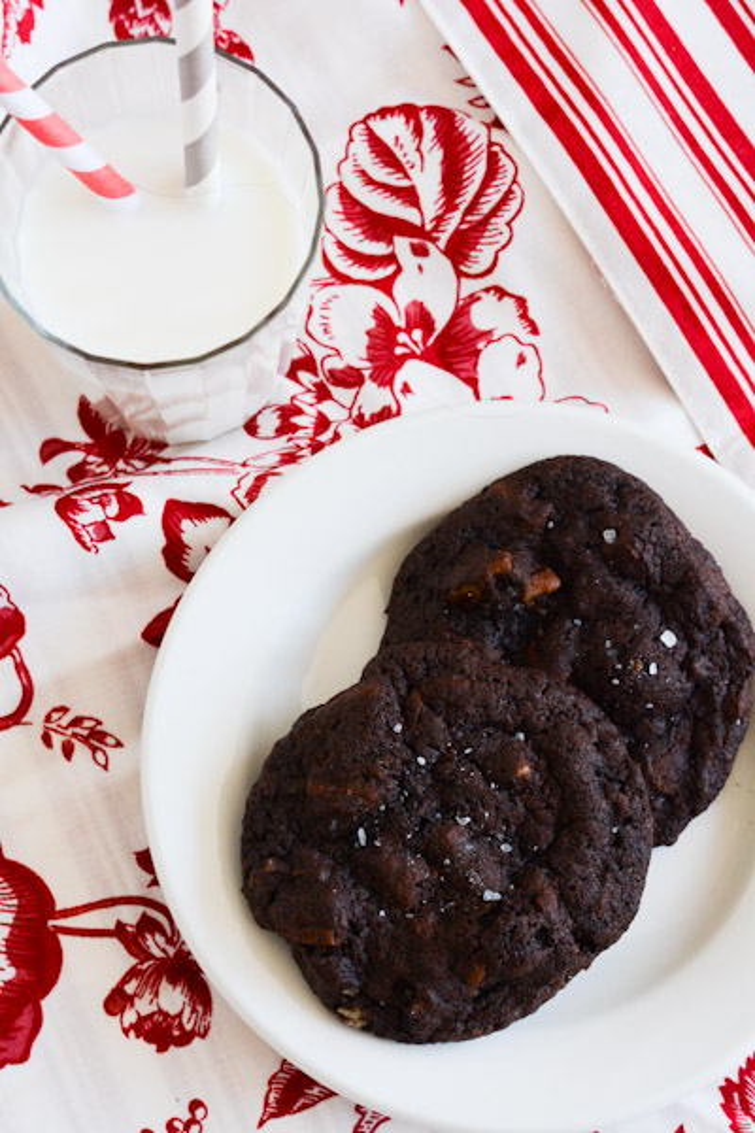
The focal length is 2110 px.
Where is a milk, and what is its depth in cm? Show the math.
Location: (157, 250)
Opposite edges: (21, 272), (301, 223)
Size in the image = sqrt((301 - 21)**2 + (272 - 223)**2) = 284 px
True size ~ 6.7 cm
Depth = focal length * true size / size in the image = 2110 * 6.7 / 284 = 49.8 cm
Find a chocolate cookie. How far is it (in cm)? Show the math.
Location: (446, 845)
Opposite edges: (261, 924), (631, 761)
Size in the image = sqrt((631 - 261)**2 + (924 - 761)**2) = 404 px
True size ~ 9.3 cm
Depth = focal length * true size / size in the image = 2110 * 9.3 / 404 = 48.6 cm
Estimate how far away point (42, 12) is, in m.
0.543
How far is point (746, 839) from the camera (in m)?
0.518
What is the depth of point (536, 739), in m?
0.487
